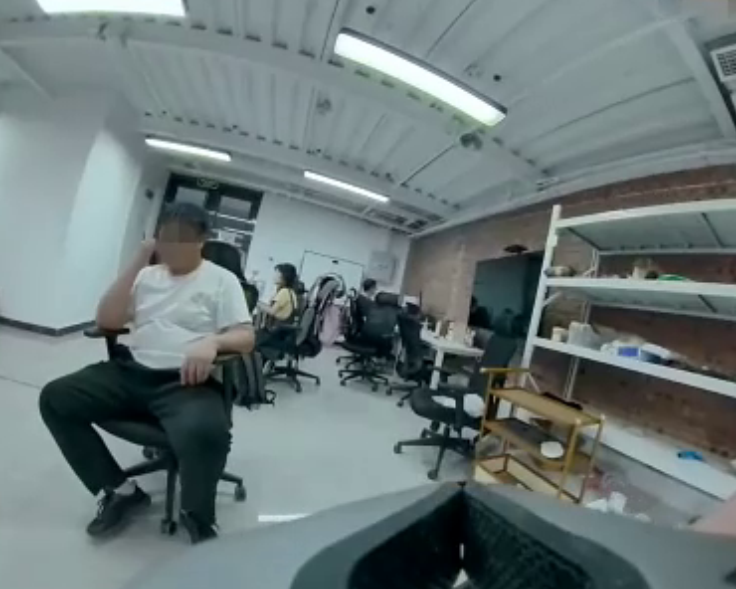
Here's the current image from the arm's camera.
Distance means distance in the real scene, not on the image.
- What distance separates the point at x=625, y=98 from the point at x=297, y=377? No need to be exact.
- 4.1 m.
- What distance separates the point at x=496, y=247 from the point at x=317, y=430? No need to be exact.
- 2.9 m.
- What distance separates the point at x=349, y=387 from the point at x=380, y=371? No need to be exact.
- 0.8 m.
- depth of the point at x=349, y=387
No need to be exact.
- 3.5 m.
